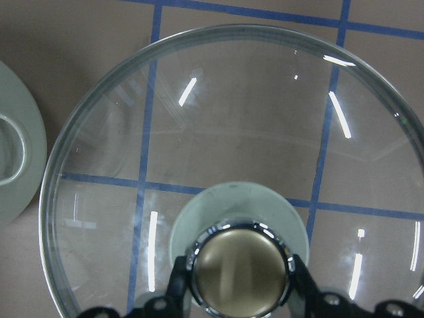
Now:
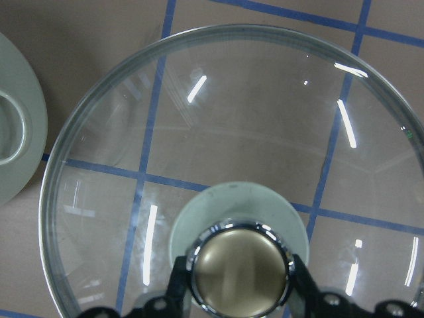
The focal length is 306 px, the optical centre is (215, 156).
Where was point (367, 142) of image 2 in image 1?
[361, 132]
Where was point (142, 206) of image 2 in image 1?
[144, 214]
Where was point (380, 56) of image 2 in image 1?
[365, 49]
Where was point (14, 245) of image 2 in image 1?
[23, 262]
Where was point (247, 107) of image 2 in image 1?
[239, 109]
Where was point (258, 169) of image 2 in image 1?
[255, 169]
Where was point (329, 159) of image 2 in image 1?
[324, 154]
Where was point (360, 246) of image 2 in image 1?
[360, 238]
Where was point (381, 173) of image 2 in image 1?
[375, 162]
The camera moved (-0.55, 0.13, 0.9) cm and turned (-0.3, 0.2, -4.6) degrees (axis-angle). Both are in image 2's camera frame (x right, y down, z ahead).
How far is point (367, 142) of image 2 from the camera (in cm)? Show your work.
Same point in image 1: (361, 132)
Lens distortion: small
With the camera's turn undone = (361, 132) rotated by (0.3, -0.2, 4.6) degrees = (361, 142)
Disparity in x = 361 - 367 = -6 px, too small to triangulate
Depth by eye ~ 39.5 cm
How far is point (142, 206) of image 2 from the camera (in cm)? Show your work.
Same point in image 1: (144, 214)
Lens distortion: small
With the camera's turn undone = (144, 214) rotated by (0.3, -0.2, 4.6) degrees = (139, 206)
Disparity in x = 139 - 142 = -3 px, too small to triangulate
Depth by eye ~ 39.1 cm
